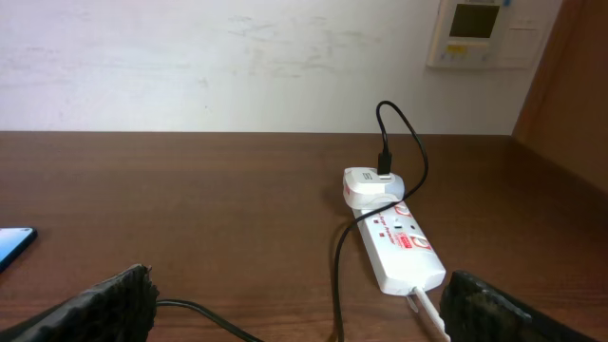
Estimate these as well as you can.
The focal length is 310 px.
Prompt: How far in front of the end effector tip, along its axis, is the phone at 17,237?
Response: Around 19.1 cm to go.

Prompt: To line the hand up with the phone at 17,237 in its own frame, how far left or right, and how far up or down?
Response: Go 30.2 cm to the left and 12.9 cm down.

